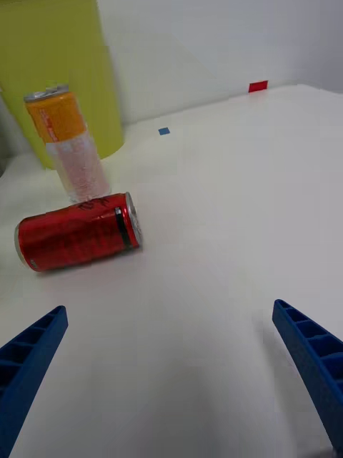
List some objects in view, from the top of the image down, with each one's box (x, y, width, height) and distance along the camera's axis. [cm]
yellow bucket: [0, 0, 123, 168], 36.3 cm
orange and white can: [24, 85, 86, 118], 28.4 cm
red soda can: [15, 193, 126, 79], 24.1 cm

